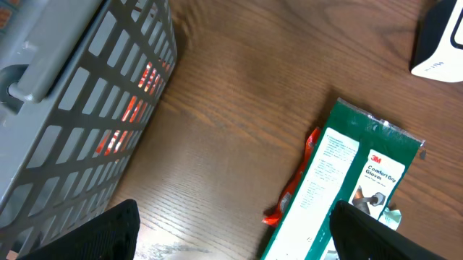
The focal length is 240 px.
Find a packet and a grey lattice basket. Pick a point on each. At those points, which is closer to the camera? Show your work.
Packet: pixel (272, 219), depth ~ 36.0 cm
Grey lattice basket: pixel (71, 133), depth ~ 15.8 cm
Depths: 15.8 < 36.0
Answer: grey lattice basket
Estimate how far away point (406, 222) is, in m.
0.377
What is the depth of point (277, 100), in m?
0.378
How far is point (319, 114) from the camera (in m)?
0.380
